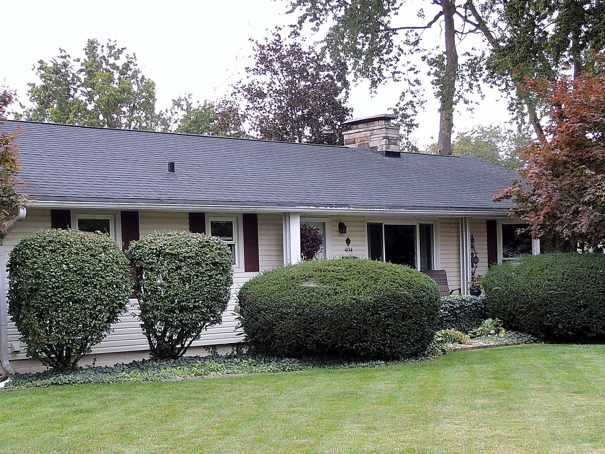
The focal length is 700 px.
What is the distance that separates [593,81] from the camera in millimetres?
12733

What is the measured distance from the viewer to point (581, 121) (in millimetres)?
12596

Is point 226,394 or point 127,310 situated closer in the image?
point 226,394

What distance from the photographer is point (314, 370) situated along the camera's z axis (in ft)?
32.1

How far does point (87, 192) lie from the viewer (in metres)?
11.0

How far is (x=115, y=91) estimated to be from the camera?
1368 inches

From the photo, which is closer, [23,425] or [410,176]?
[23,425]

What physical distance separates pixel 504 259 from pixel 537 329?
3.12 m

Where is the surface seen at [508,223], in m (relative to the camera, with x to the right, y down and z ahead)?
(4.93, -0.10, 16.78)

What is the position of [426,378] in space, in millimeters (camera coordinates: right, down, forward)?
(1553, 1901, 8800)

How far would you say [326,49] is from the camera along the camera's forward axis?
24647mm

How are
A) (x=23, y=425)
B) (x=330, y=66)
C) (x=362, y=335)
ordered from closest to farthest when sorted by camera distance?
(x=23, y=425) < (x=362, y=335) < (x=330, y=66)

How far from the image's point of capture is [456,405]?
7069 millimetres

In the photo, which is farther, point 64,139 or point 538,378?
point 64,139

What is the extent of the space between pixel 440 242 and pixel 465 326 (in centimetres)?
236

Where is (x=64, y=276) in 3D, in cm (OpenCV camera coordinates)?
(-315, 66, 934)

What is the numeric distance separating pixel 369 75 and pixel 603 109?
13715 mm

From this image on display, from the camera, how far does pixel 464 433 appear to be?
19.5ft

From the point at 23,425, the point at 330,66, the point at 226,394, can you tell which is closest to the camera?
the point at 23,425

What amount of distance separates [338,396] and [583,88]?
8.18 metres

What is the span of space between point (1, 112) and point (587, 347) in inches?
383

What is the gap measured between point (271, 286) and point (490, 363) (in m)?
3.36

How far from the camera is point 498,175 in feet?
63.0
